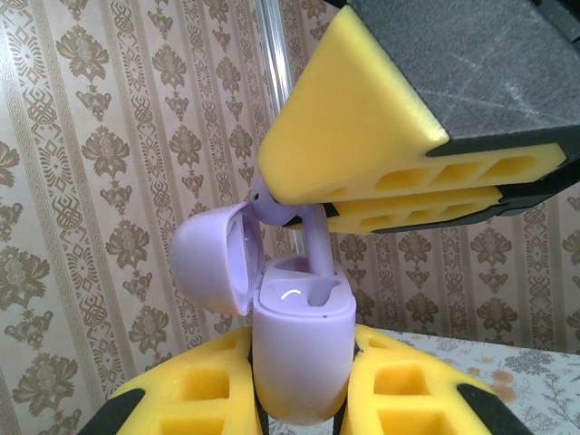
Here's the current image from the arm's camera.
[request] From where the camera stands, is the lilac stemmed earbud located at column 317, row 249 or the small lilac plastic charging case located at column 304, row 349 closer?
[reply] the small lilac plastic charging case
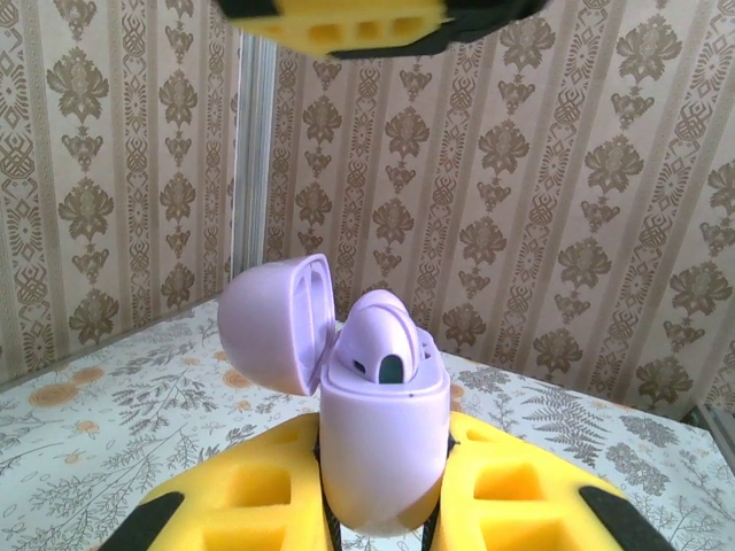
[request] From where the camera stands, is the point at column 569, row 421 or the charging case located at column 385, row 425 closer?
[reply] the charging case located at column 385, row 425
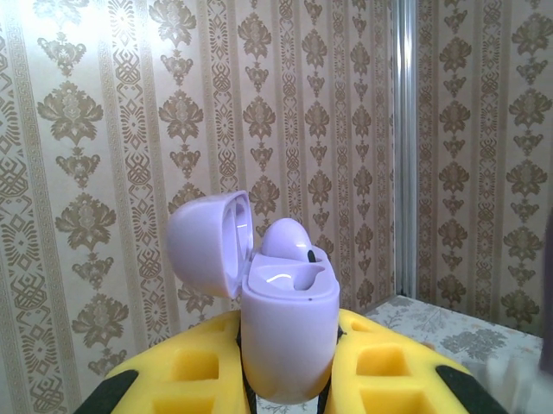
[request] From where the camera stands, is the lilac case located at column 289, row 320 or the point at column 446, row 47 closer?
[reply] the lilac case located at column 289, row 320
